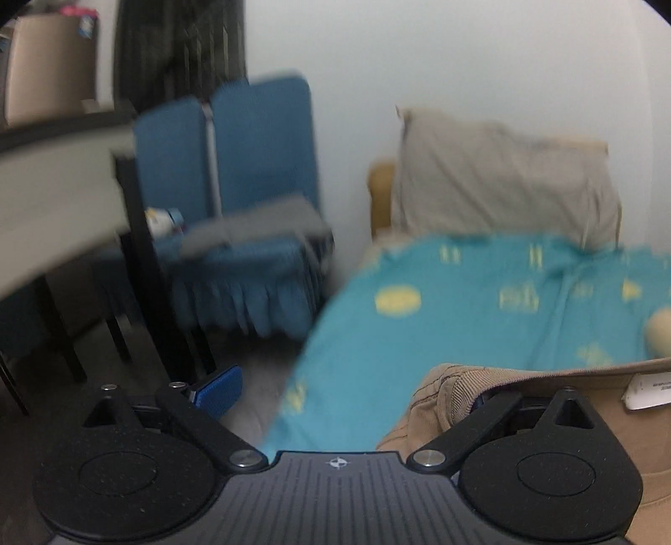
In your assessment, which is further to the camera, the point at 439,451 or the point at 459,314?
the point at 459,314

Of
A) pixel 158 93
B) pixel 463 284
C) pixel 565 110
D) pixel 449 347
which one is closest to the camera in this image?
pixel 449 347

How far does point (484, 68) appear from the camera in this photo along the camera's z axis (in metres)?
0.682

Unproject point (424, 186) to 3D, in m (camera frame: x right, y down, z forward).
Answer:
(0.209, -0.251, 0.717)

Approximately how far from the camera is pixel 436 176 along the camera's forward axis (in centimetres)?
69.8

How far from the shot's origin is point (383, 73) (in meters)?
0.779

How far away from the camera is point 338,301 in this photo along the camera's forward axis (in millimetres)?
456

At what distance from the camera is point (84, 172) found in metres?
0.307

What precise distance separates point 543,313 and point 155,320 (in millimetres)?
619

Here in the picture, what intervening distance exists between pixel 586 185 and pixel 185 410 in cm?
90.3

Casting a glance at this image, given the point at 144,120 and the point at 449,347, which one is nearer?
the point at 449,347

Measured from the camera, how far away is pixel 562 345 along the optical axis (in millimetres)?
298

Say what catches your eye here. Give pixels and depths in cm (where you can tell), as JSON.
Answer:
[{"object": "tan shirt", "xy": [586, 393]}, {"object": "bed", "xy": [462, 301], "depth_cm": 40.5}]

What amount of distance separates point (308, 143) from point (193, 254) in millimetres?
514

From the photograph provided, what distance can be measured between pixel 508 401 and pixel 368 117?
95.4cm

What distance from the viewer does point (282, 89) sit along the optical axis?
0.849 m

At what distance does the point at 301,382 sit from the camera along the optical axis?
1.048 feet

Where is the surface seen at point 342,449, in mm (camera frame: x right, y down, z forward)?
(3, 129, 228)
